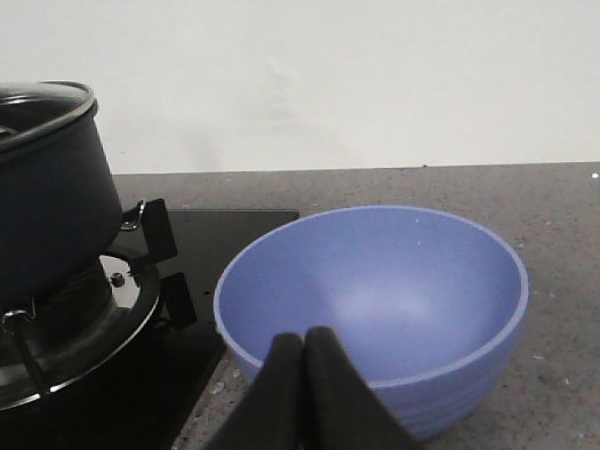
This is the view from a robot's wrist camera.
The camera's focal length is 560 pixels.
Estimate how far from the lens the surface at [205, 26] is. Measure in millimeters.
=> 558 millimeters or so.
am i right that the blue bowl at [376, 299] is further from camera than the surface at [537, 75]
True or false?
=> false
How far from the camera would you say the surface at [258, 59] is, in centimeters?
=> About 56.1 centimeters.
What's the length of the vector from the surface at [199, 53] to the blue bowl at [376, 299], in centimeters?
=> They're about 35.1 centimeters apart.
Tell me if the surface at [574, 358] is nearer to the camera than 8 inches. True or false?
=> false
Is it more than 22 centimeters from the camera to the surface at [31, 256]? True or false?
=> true
